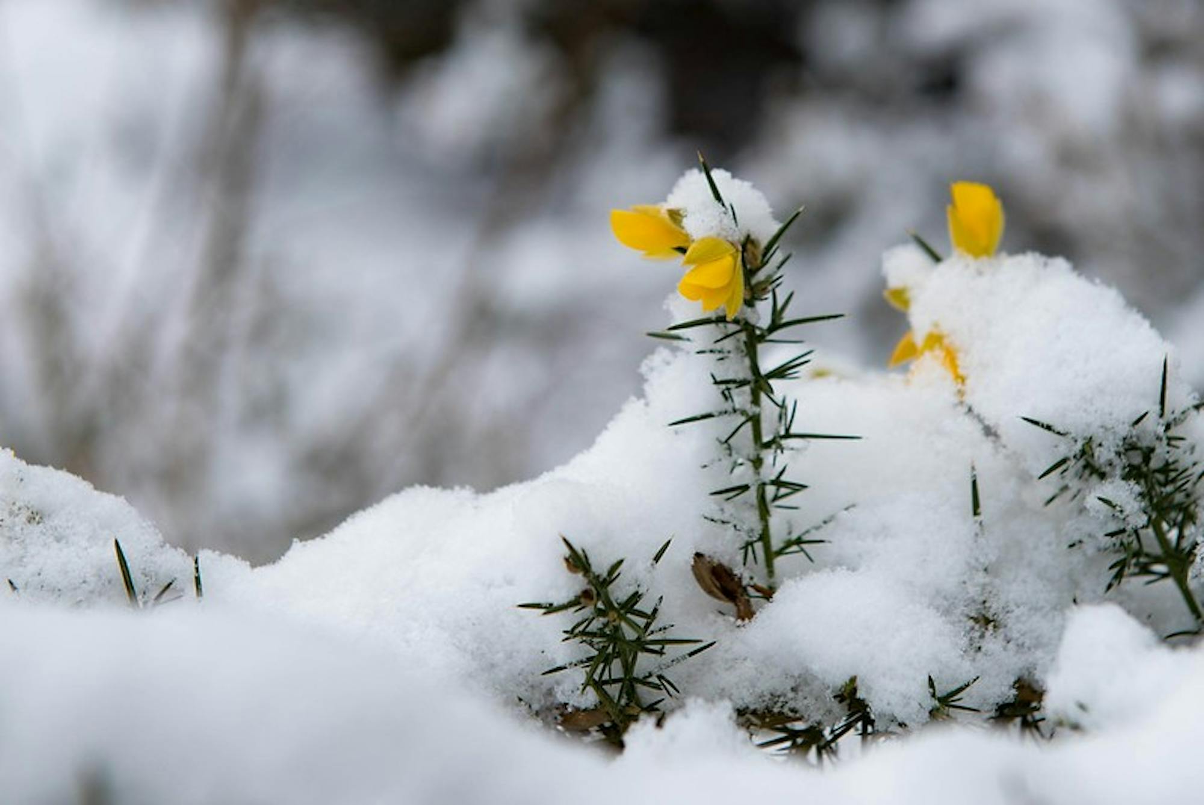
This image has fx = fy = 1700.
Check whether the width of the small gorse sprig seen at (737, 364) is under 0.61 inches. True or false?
False

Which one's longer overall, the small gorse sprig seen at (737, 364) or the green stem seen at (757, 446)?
The small gorse sprig

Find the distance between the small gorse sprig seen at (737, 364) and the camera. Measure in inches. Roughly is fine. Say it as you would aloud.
Twelve inches

